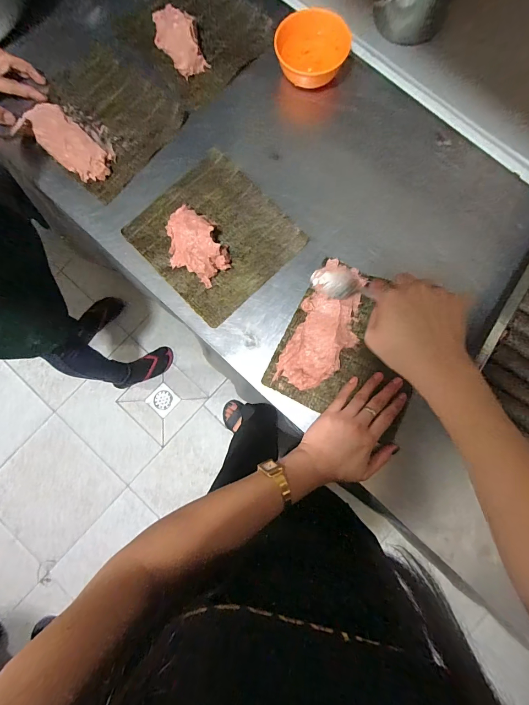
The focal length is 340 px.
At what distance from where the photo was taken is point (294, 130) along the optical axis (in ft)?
1.70

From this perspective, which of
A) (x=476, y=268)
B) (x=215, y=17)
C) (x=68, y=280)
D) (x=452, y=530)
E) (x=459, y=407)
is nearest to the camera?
(x=459, y=407)

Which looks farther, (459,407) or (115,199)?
(115,199)

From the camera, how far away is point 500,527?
0.911 ft

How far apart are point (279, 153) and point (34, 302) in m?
0.64

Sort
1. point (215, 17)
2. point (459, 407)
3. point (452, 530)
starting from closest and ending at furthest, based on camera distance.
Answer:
1. point (459, 407)
2. point (452, 530)
3. point (215, 17)

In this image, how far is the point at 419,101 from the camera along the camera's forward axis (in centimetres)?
51.1

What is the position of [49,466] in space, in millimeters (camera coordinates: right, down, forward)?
(-795, 421, 1243)

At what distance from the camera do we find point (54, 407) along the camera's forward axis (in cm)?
125.8

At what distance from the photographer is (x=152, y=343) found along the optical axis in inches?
51.00

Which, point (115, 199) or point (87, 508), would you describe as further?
point (87, 508)

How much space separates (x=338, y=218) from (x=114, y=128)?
36.4 centimetres

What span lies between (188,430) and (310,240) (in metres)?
0.95

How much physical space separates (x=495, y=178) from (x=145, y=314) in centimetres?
116.7

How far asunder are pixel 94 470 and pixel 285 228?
117.7cm

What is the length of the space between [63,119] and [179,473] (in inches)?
41.69

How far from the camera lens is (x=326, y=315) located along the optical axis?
45.5cm

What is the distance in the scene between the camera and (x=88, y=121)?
50.9cm

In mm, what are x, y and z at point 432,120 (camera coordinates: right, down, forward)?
(252, -349, 508)

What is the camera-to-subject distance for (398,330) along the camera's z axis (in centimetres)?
30.1

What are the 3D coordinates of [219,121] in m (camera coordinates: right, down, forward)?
(-0.069, -0.354, 0.519)

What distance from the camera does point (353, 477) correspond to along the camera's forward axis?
409 millimetres
